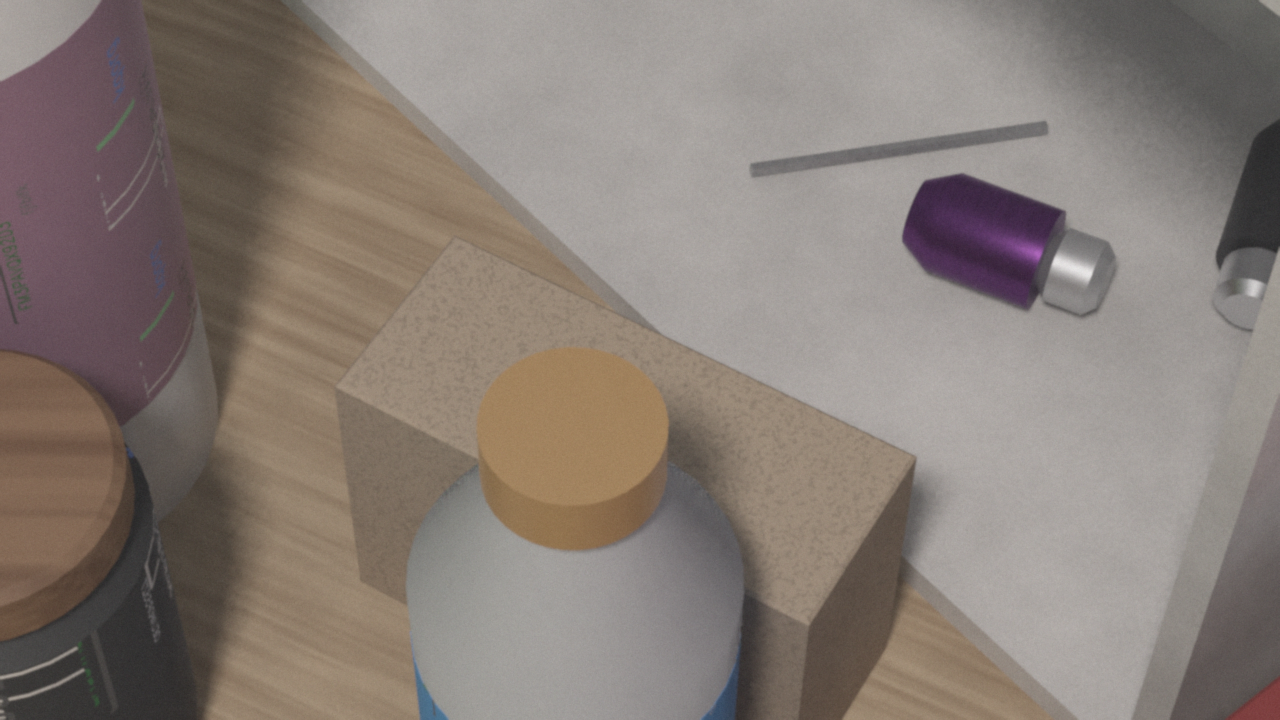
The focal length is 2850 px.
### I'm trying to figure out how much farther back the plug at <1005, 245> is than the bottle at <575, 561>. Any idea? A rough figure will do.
Approximately 170 mm.

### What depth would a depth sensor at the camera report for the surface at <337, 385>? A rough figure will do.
Approximately 543 mm.

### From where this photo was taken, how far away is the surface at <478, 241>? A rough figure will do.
Approximately 656 mm.

